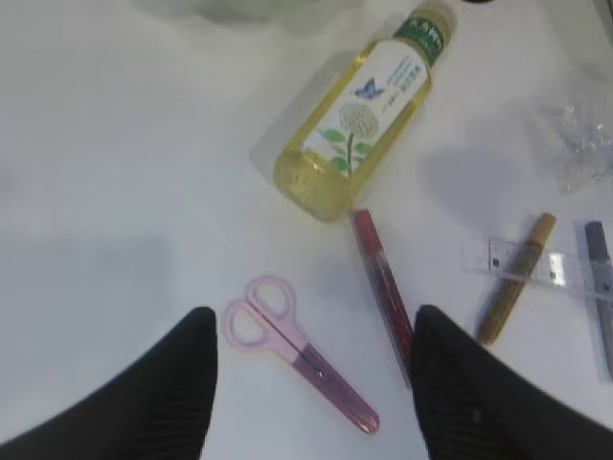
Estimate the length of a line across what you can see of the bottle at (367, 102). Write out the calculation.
True size ~ 5.6 cm
Edges: (337, 81), (404, 127)
Apparent size = sqrt((404 - 337)**2 + (127 - 81)**2) = 81 px
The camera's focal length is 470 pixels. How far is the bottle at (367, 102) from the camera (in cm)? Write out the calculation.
Depth = focal length * true size / apparent size = 470 * 5.6 / 81 = 32.5 cm
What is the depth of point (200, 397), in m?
0.103
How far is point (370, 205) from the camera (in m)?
0.367
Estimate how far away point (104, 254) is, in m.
0.307
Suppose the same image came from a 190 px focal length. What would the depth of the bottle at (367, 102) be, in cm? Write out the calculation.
Depth = focal length * true size / apparent size = 190 * 5.6 / 81 = 13.1 cm
